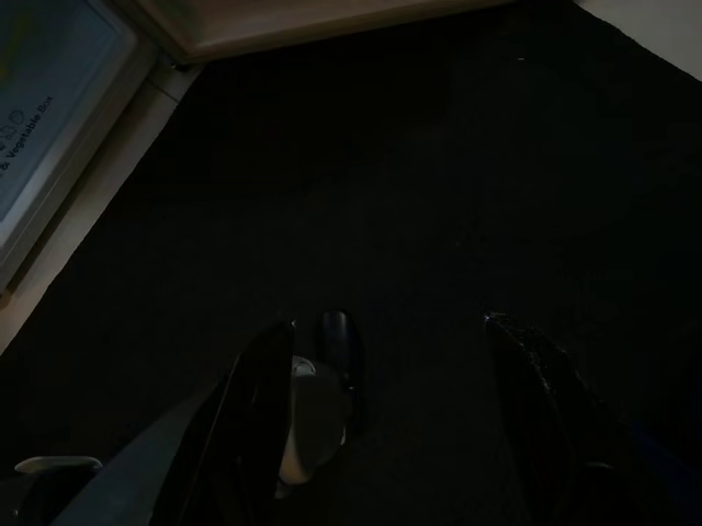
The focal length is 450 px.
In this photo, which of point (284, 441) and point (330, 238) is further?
point (330, 238)

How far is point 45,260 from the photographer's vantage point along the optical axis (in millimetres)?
767

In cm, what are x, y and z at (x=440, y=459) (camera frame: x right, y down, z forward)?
(12.2, 27.9, 59.8)

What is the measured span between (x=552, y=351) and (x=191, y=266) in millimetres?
700

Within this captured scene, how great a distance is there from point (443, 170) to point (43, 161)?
617mm

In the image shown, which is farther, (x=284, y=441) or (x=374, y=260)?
(x=374, y=260)

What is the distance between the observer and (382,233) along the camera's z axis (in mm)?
647

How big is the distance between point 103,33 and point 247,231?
0.361 metres

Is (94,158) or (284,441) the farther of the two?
(94,158)

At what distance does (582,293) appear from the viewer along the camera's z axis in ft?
1.923

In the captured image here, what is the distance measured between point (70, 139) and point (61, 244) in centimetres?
19.2

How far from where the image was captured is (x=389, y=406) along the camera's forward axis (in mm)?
619

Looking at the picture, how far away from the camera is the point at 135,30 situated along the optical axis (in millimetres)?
659

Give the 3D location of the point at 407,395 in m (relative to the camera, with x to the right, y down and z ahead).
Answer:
(0.079, 0.195, 0.617)

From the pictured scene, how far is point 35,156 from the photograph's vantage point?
2.198ft

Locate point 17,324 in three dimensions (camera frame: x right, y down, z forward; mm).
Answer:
(-595, 122, 773)

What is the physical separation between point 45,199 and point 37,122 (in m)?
0.131

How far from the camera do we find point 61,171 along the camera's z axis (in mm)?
708

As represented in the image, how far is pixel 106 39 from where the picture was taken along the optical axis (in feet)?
2.157

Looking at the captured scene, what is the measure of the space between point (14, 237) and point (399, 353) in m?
0.645

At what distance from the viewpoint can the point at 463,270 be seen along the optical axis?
2.038 ft
